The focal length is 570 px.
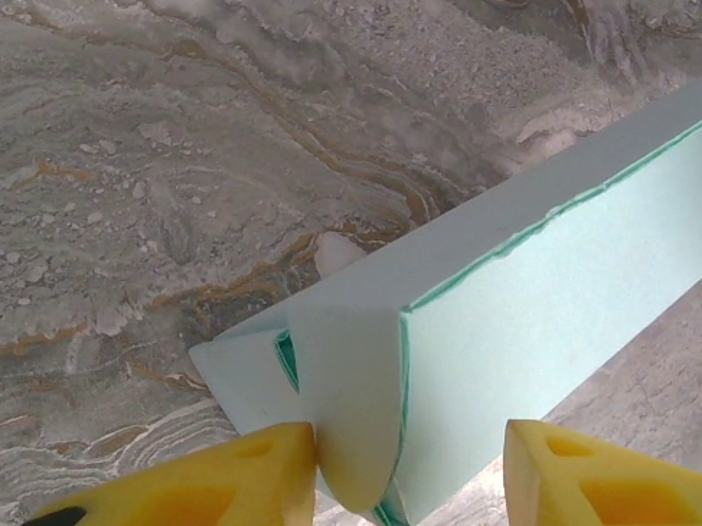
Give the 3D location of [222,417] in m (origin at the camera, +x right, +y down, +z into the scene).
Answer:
(-0.042, 0.050, 0.191)

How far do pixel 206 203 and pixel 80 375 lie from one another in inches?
2.61

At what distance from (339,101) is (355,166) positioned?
0.027m

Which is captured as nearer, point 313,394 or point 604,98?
point 313,394

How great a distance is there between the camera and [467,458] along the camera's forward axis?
0.104 m

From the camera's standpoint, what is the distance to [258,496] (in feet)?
0.226

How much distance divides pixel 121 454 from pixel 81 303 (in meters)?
0.047

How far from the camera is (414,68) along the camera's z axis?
242 millimetres

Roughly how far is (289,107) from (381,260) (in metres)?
0.121

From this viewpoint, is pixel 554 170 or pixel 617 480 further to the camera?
pixel 554 170

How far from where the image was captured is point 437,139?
0.793ft

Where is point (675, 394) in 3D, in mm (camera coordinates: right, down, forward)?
(167, 68, 278)

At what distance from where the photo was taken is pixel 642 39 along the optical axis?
0.310 m

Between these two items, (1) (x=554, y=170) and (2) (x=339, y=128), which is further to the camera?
(2) (x=339, y=128)

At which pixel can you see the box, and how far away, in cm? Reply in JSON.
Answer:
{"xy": [580, 270], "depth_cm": 11.6}

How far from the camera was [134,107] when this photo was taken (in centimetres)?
19.4

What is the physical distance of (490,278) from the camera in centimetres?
10.3

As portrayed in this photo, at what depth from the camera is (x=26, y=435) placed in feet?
0.558
